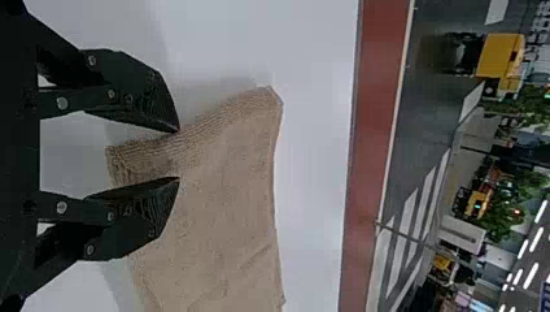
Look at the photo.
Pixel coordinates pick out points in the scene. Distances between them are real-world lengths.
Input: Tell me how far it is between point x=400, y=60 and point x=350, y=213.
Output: 153.9cm
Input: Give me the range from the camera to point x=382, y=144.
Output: 289.2cm
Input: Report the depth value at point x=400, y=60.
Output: 263.9cm
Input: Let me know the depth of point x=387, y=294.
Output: 523.7cm
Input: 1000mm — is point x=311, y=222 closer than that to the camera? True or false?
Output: true
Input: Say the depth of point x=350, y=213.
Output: 276.4cm
